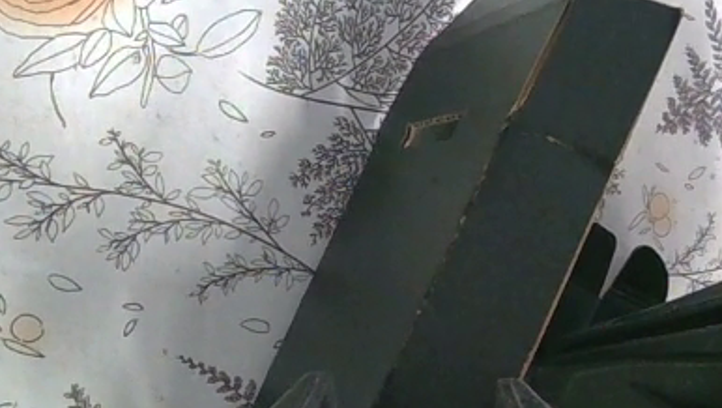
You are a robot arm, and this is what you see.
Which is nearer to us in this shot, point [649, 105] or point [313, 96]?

Point [313, 96]

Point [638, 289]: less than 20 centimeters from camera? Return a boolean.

False

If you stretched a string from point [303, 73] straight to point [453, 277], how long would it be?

About 10.2 centimeters

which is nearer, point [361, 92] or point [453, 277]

Point [453, 277]

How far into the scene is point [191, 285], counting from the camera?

About 22.1 centimeters

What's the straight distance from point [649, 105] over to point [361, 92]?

About 11.1 centimeters

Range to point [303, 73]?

About 23.1 centimeters

